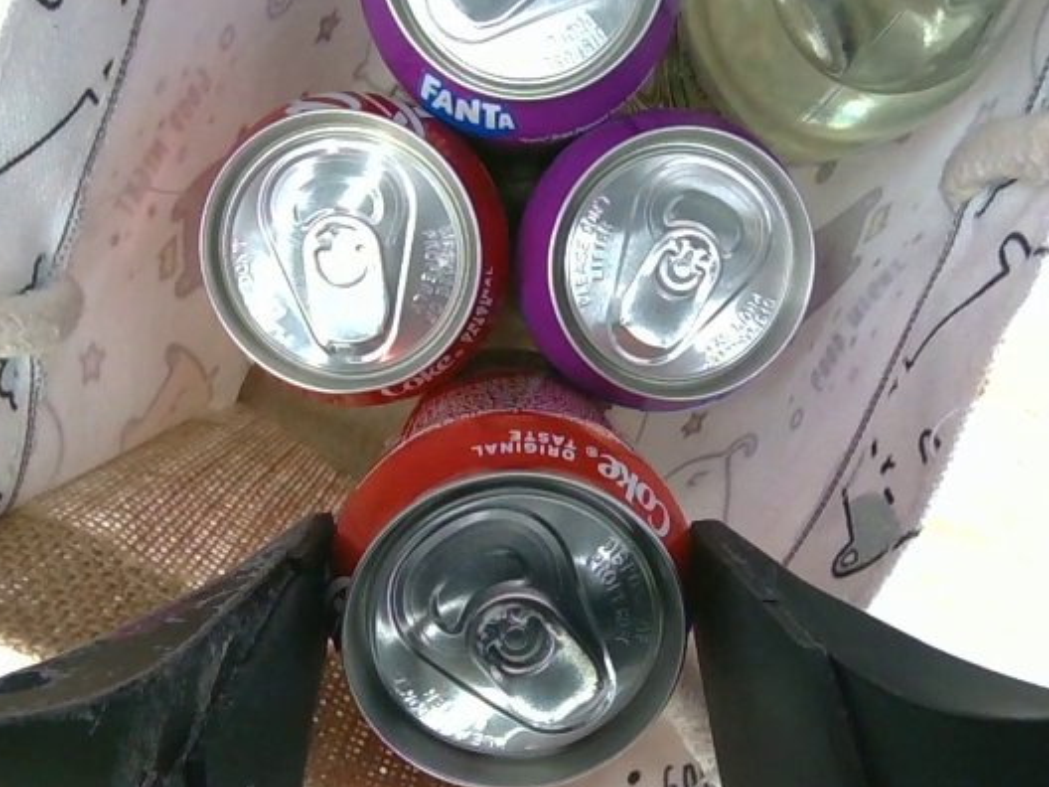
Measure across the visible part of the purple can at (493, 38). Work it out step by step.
Physical size: about 5.8 cm
Endpoints: (374, 38), (668, 38)
Size in the image = 668 - 374 = 294 px
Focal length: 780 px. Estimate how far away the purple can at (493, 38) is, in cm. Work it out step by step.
Distance = focal length * physical size / size in the image = 780 * 5.8 / 294 = 15.4 cm
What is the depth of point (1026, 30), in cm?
14.2
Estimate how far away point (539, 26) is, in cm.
14.5
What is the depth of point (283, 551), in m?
0.114
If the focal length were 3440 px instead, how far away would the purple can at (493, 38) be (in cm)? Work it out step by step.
Distance = focal length * physical size / size in the image = 3440 * 5.8 / 294 = 67.9 cm
